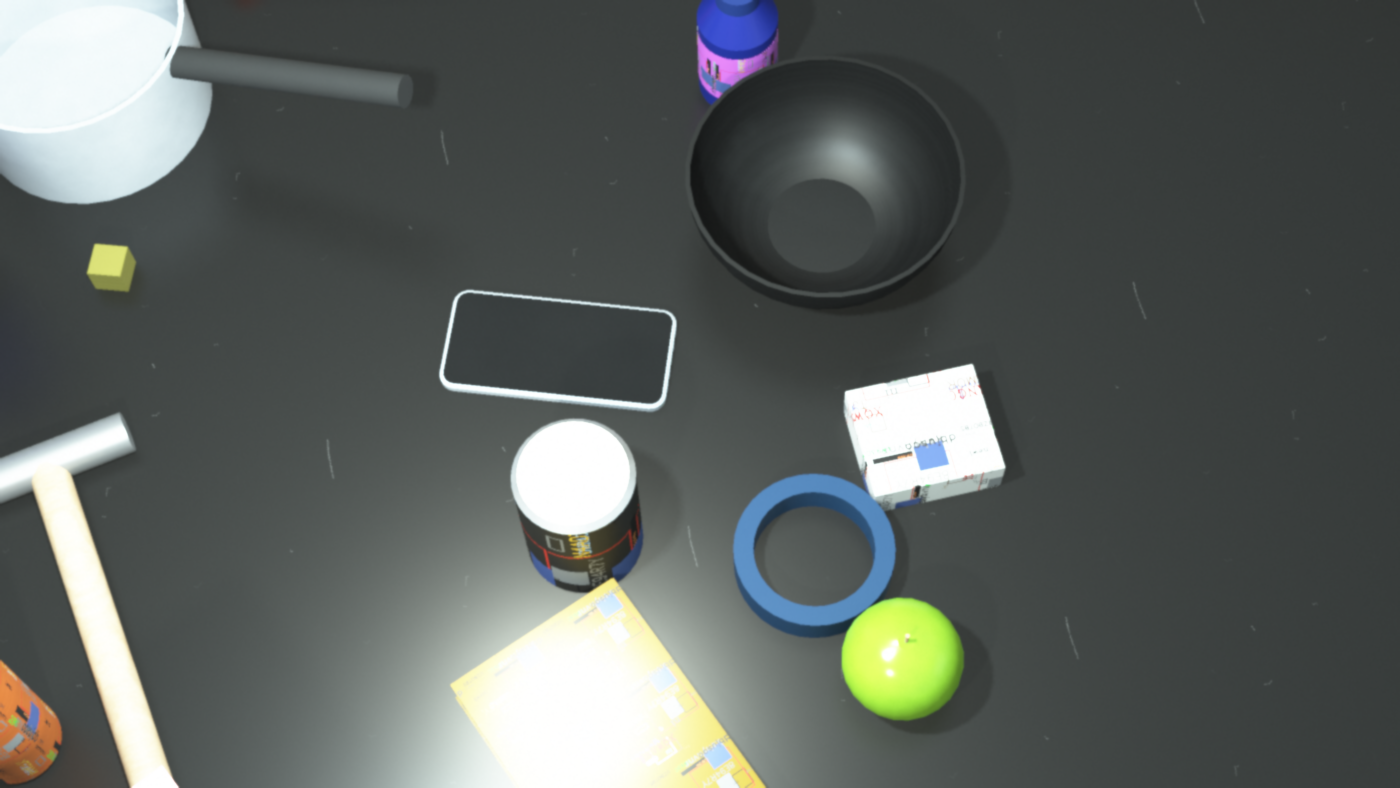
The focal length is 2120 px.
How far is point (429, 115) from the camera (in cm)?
148.5
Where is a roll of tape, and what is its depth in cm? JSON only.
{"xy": [815, 496], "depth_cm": 134.0}
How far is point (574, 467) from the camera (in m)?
1.25
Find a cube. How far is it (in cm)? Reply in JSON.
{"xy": [111, 267], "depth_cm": 141.3}
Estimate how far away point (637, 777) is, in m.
1.25
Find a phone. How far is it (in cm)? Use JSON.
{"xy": [559, 350], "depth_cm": 139.6}
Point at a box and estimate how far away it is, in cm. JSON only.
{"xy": [923, 438], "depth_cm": 134.0}
